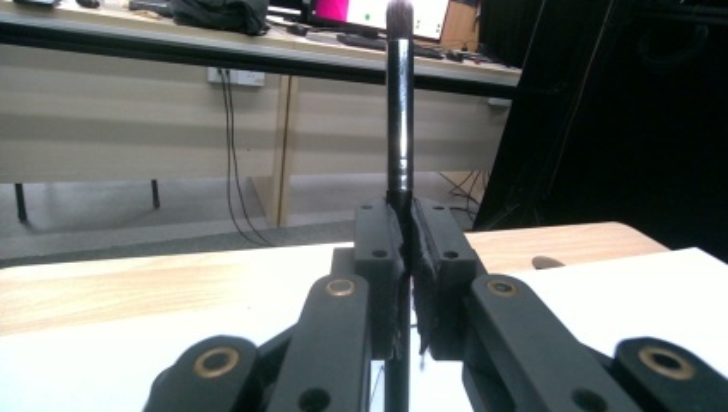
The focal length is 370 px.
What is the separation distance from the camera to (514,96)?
1.250 m

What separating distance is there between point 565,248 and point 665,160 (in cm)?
98.6

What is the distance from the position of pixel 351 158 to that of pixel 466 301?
1.541 metres

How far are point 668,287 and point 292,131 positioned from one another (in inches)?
48.83

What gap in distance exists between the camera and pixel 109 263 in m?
0.326

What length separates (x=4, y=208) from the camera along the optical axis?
1.392m

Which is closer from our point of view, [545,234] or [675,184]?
[545,234]

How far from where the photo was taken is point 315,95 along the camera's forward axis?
1.386 m

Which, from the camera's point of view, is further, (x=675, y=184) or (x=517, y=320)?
(x=675, y=184)

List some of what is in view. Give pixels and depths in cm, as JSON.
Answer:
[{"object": "brush", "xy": [399, 121], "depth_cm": 11.1}]

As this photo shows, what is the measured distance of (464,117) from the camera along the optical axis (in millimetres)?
1737

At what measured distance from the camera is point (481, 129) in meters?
1.817

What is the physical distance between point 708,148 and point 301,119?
1294 millimetres

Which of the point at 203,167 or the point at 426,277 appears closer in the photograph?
the point at 426,277

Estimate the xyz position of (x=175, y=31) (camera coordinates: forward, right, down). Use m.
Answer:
(1.073, -0.547, -0.506)

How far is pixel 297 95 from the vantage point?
135.7 cm

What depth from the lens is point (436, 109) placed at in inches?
64.89

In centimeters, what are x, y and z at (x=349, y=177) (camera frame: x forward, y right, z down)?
(202.4, -8.1, -15.4)
